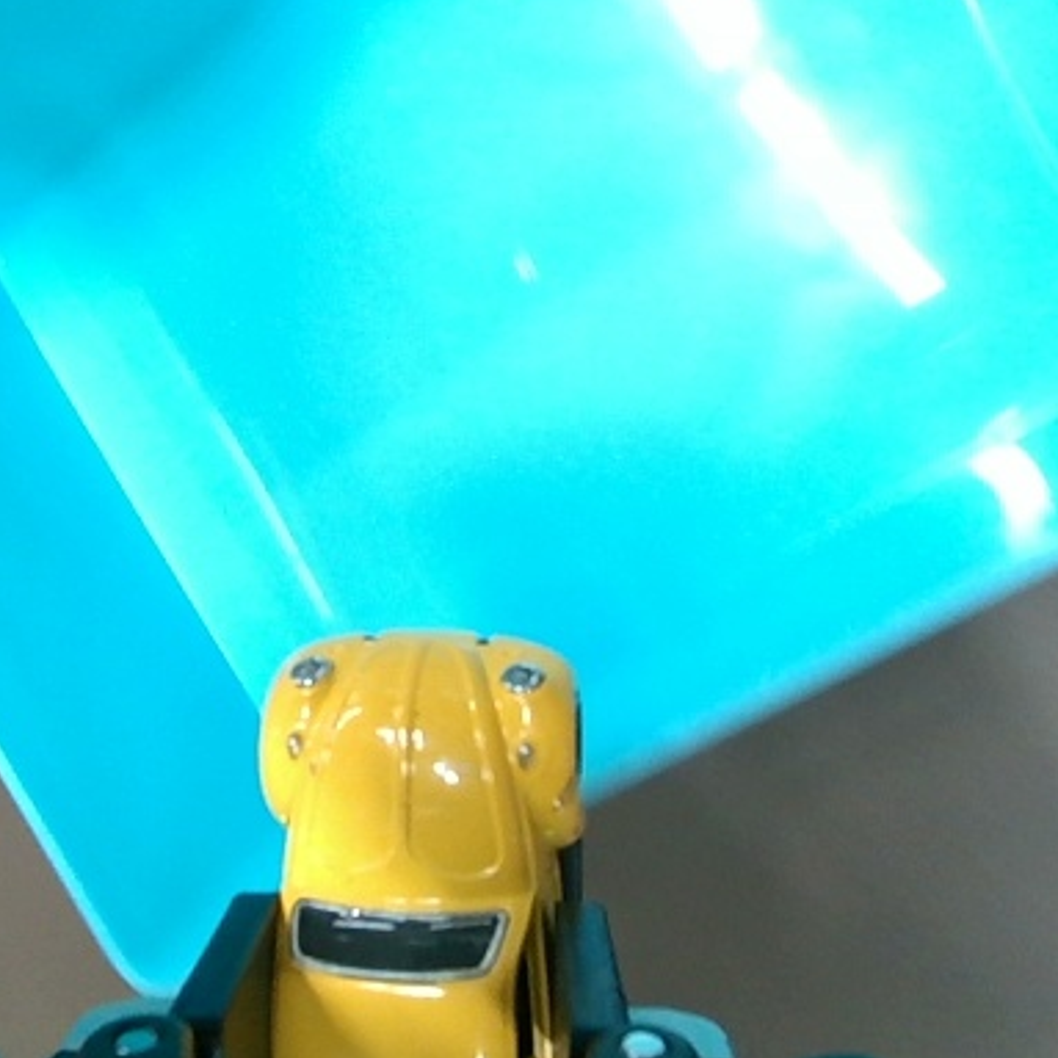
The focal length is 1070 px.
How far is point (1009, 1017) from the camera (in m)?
0.308
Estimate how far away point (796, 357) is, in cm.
29.0
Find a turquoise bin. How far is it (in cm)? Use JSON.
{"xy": [686, 302], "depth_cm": 29.7}
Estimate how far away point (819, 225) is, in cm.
28.4
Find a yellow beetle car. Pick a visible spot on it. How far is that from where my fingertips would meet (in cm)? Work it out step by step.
Where the fingertips would meet: at (416, 996), depth ~ 16.4 cm
Yellow beetle car: at (415, 752), depth ~ 14.7 cm
Forward = object depth - fingertip depth = 14.7 - 16.4 = -1.7 cm
Right of the fingertips ~ 0.1 cm
Down from the fingertips ~ -4.0 cm
Total distance = sqrt(forward**2 + right**2 + down**2) = sqrt((-1.7)**2 + 0.1**2 + (-4.0)**2) = 4.3 cm
